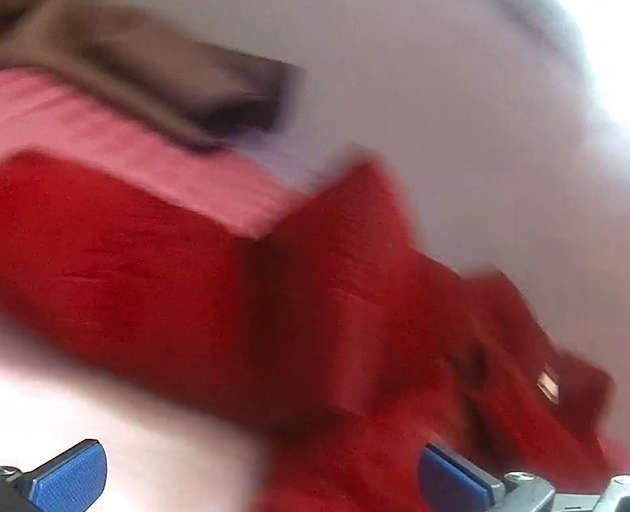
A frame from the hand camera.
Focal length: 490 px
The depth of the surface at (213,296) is 25 cm.
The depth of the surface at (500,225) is 69 cm.
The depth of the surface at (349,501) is 23 cm.
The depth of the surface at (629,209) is 63 cm.
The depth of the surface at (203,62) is 54 cm.
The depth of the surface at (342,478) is 23 cm.
